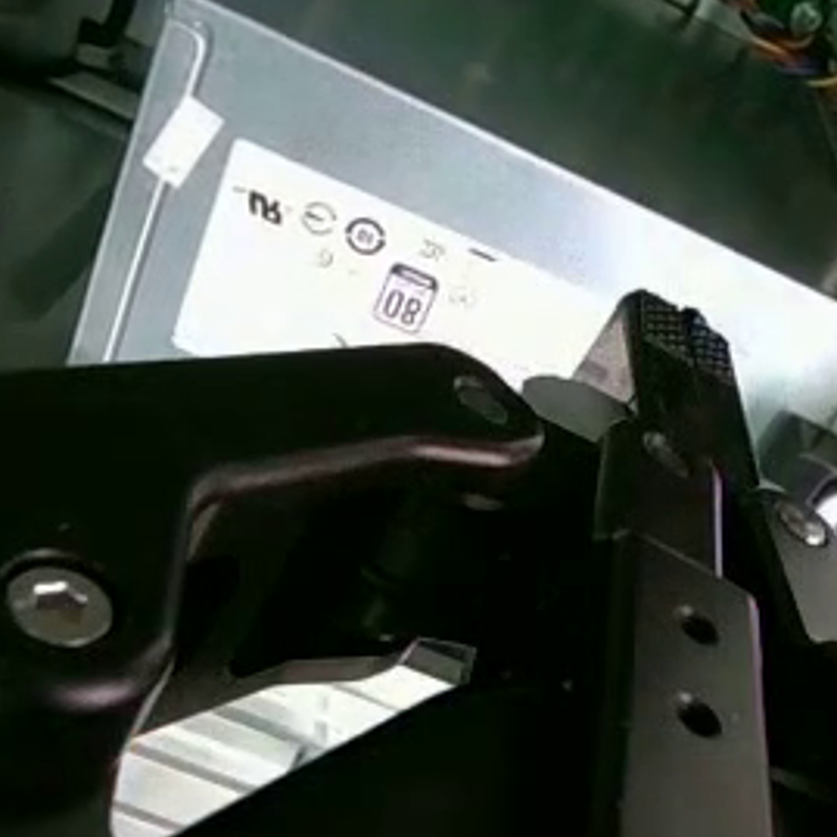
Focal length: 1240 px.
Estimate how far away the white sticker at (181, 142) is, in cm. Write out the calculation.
Physical span ≈ 1.4 cm
Edge pixels: (160, 175), (205, 107)
Span in pixels = sqrt((205 - 160)^2 + (175 - 107)^2) = 82 px
Depth = focal length * physical span / span in pixels = 1240 * 1.4 / 82 = 21.2 cm
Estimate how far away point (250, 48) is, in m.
0.191
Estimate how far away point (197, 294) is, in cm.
21.5
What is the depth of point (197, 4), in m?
0.188
